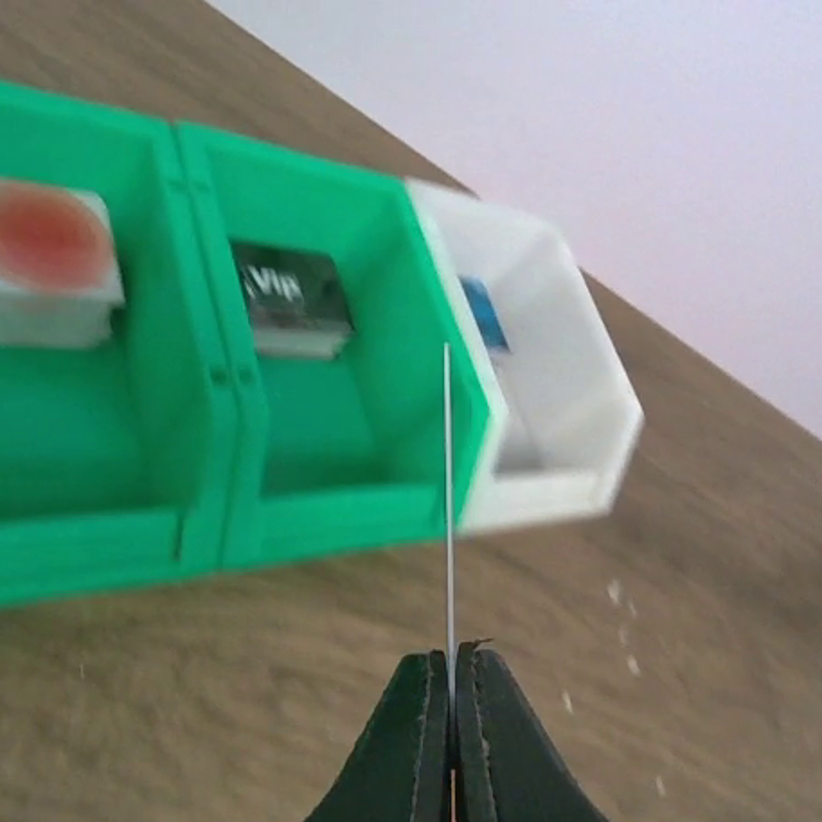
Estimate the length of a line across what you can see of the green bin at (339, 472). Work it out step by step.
True span ≈ 18.9 cm
Opposite edges: (320, 160), (362, 548)
Apparent span = sqrt((362 - 320)^2 + (548 - 160)^2) = 390 px
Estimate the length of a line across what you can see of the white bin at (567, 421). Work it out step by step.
True span ≈ 19.1 cm
Opposite edges: (511, 208), (558, 520)
Apparent span = sqrt((558 - 511)^2 + (520 - 208)^2) = 316 px
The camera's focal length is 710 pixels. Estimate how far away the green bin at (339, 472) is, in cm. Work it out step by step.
Distance from the camera = focal length * true span / apparent span = 710 * 18.9 / 390 = 34.4 cm
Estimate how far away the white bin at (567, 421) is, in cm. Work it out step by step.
Distance from the camera = focal length * true span / apparent span = 710 * 19.1 / 316 = 42.9 cm
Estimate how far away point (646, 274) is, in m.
0.607
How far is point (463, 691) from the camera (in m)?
0.078
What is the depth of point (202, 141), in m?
0.300
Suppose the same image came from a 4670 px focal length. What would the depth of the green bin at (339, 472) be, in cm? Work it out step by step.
Distance from the camera = focal length * true span / apparent span = 4670 * 18.9 / 390 = 226.3 cm
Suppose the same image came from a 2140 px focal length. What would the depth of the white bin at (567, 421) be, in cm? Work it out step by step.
Distance from the camera = focal length * true span / apparent span = 2140 * 19.1 / 316 = 129.3 cm
